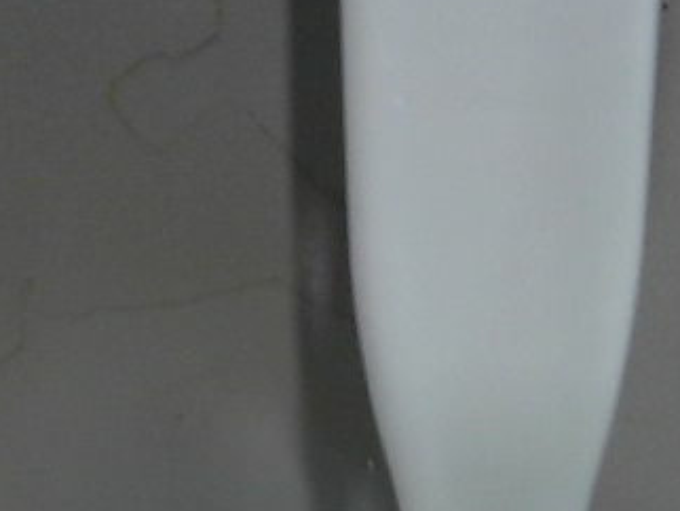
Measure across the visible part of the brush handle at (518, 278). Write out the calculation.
True span ≈ 4.4 cm
Endpoints: (355, 278), (636, 278)
Span in pixels = 636 - 355 = 281 px
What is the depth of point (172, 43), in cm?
18.4
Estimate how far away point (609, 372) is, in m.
0.151
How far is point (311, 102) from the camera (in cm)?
19.0
